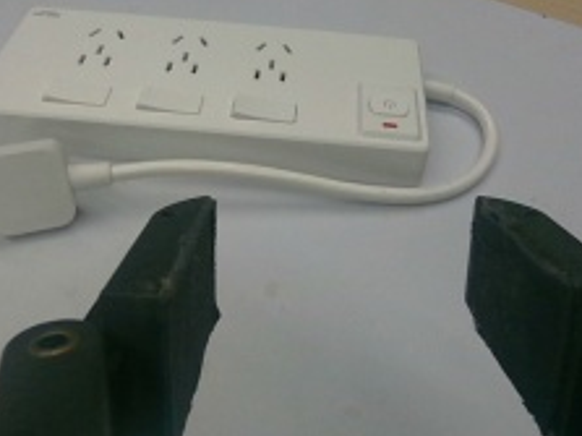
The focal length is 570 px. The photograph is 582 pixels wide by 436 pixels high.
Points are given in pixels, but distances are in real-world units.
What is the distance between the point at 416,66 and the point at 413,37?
7.1 cm

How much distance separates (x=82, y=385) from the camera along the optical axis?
6.2cm

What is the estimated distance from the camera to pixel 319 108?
0.264 m

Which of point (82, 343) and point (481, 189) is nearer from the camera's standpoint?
point (82, 343)

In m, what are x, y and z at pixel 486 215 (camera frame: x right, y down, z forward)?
(0.032, 0.000, 0.093)

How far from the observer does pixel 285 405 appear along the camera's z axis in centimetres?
20.3

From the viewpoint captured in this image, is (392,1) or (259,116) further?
(392,1)

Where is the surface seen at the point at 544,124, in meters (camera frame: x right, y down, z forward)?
(0.136, -0.051, 0.304)

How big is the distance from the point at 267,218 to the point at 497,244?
171mm

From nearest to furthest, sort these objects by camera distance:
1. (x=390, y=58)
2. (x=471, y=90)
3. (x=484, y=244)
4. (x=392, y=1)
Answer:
(x=484, y=244) → (x=390, y=58) → (x=471, y=90) → (x=392, y=1)

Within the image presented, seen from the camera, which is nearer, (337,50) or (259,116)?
(259,116)

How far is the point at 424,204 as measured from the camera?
0.867ft

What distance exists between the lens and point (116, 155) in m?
0.269

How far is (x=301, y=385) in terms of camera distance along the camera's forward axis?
0.208m

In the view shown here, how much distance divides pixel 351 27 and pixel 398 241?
6.50 inches

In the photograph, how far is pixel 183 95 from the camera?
26.5 centimetres

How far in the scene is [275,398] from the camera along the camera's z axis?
0.671 ft

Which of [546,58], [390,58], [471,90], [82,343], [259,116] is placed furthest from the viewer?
[546,58]

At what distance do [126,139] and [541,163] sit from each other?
204 millimetres

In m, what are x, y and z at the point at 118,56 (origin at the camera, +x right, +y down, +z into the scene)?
(-0.087, -0.082, 0.284)

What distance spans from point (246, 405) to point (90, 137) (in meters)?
0.143

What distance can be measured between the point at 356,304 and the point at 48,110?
0.531 feet

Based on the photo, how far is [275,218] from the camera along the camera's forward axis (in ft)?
0.836
